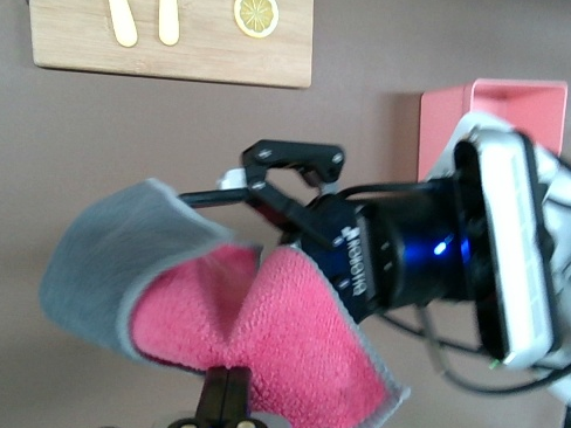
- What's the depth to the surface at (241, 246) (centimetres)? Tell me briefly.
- From the lens, the surface at (241, 246) is about 20.3 centimetres away.
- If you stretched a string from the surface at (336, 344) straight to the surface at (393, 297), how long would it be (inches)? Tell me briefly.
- Going straight from the surface at (336, 344) to the surface at (393, 297) covers 3.0 inches.
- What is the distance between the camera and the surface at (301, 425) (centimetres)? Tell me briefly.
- Seen from the camera, the surface at (301, 425) lies at a depth of 15.3 centimetres.
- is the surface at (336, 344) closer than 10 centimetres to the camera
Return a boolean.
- false
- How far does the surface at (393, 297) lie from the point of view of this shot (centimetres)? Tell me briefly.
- From the viewpoint of this photo, the surface at (393, 297) is 23.5 centimetres away.
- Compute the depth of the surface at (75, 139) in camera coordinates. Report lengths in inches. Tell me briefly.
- Along the camera's viewing axis, the surface at (75, 139) is 18.3 inches out.
